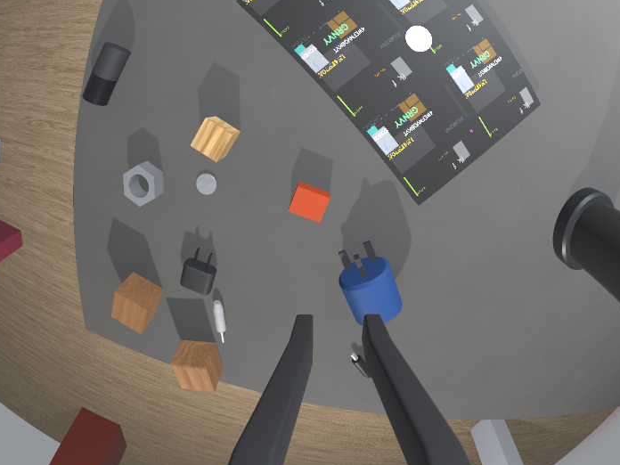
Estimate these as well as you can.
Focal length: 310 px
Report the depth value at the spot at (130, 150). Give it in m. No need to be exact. approx. 0.24 m
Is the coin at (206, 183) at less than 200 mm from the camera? nope
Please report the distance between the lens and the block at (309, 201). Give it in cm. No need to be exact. approx. 24 cm
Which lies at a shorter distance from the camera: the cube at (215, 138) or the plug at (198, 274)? the cube
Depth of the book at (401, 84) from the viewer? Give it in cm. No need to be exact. approx. 20 cm
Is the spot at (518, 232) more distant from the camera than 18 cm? yep
